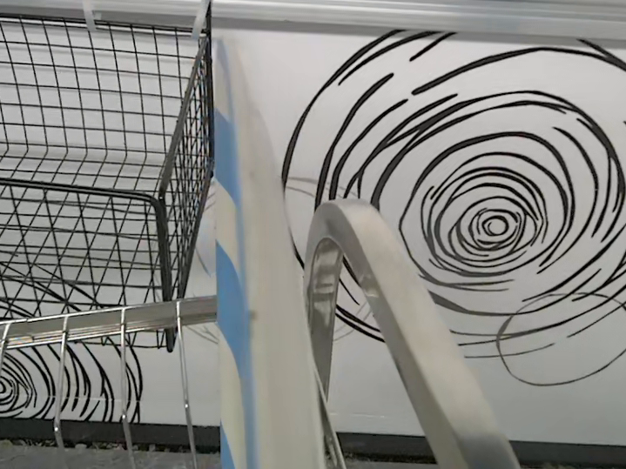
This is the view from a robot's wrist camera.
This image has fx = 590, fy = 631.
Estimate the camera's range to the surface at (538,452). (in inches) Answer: 23.7 in.
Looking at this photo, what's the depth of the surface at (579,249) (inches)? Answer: 18.9 in.
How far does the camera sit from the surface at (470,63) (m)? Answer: 0.390 m.
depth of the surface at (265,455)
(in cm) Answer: 8.8 cm.
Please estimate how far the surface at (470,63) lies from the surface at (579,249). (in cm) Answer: 18.7 cm.
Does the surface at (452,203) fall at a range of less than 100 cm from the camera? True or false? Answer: True.
